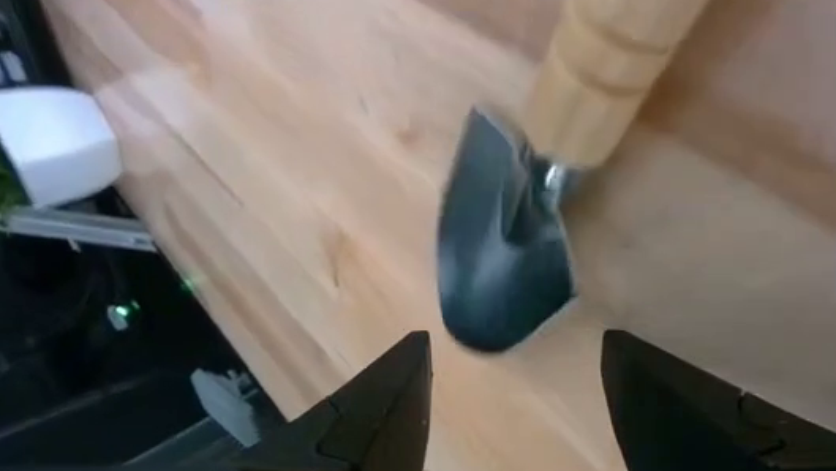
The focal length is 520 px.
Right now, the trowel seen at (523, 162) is 41 mm from the gripper tips.
